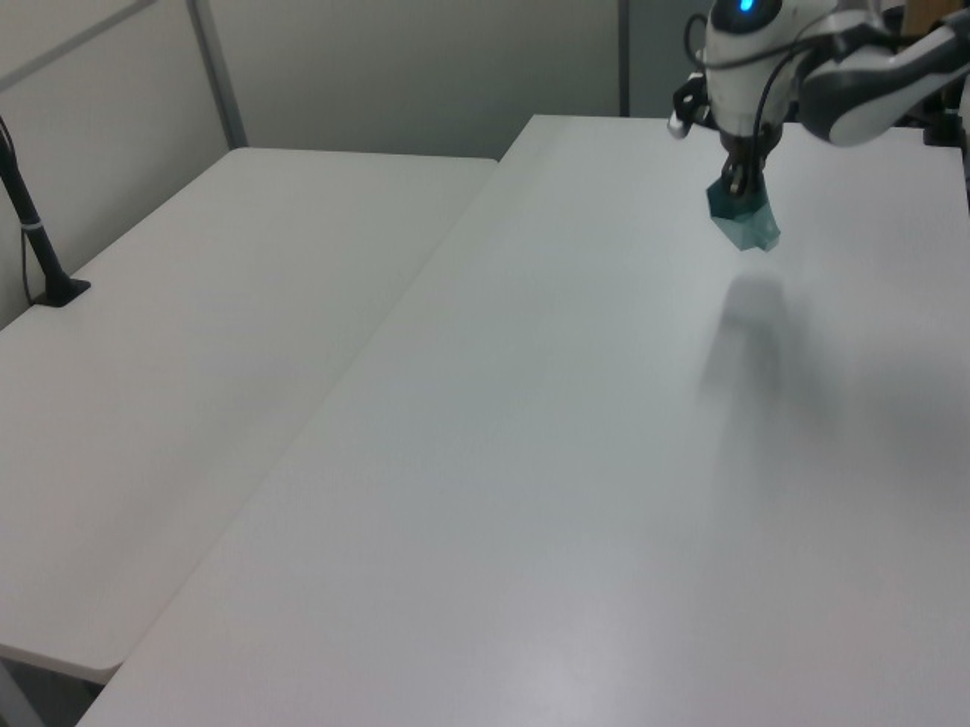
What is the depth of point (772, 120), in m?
1.05
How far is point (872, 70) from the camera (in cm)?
89.1
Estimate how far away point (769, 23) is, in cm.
91.0
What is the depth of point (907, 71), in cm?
87.8
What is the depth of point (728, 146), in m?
1.12
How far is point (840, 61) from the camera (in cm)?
90.6
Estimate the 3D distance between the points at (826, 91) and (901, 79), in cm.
6.7
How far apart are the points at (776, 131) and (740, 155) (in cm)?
5.1
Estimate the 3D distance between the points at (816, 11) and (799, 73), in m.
0.06
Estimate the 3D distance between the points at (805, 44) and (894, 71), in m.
0.10
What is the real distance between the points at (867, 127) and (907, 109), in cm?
4.2
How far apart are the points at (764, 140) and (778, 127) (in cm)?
2.1
